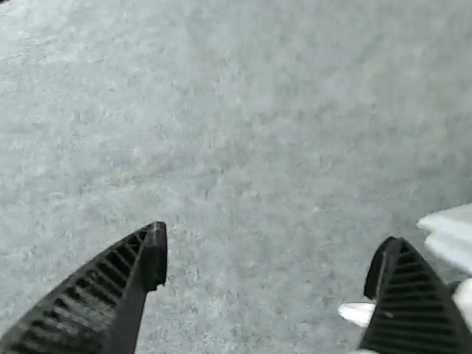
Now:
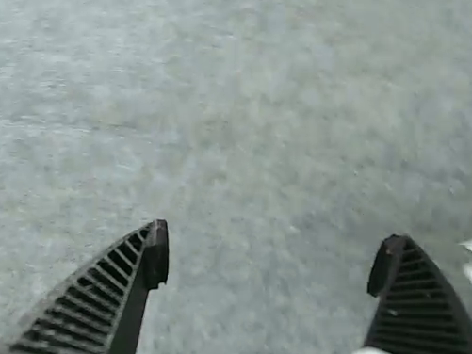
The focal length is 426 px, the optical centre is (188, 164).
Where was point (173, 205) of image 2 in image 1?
[216, 221]
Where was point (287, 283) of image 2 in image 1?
[326, 254]
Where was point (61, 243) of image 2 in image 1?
hidden
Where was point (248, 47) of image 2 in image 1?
[238, 83]
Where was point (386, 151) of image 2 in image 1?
[373, 125]
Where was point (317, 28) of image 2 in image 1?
[287, 51]
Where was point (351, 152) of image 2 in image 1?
[345, 134]
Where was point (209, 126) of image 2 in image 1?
[226, 151]
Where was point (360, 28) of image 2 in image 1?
[321, 40]
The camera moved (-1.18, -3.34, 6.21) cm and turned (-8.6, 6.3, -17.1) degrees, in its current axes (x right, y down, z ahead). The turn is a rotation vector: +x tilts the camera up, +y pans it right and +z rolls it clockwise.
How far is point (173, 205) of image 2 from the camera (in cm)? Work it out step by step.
Match in image 1: (216, 221)
Lens distortion: small
With the camera's turn undone = (216, 221) rotated by (8.6, -6.3, 17.1) degrees = (161, 156)
Disparity in y = 156 - 205 = -49 px
Pixels from centre = 156 - 164 = -8 px
Depth = (focal length * move down - pixels from centre * move ahead) / disparity = (426 * (-3.34) - (-8) * 6.21) / (-49) = (-1422.84 - (-49.68)) / (-49) = -1373.16 / (-49) = 28.0 cm
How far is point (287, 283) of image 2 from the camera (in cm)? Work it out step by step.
Match in image 1: (326, 254)
Lens distortion: small
With the camera's turn undone = (326, 254) rotated by (8.6, -6.3, 17.1) degrees = (252, 216)
Disparity in y = 216 - 283 = -67 px
Pixels from centre = 216 - 164 = 52 px
Depth = (focal length * move down - pixels from centre * move ahead) / disparity = (426 * (-3.34) - 52 * 6.21) / (-67) = (-1422.84 - 322.92) / (-67) = -1745.76 / (-67) = 26.1 cm
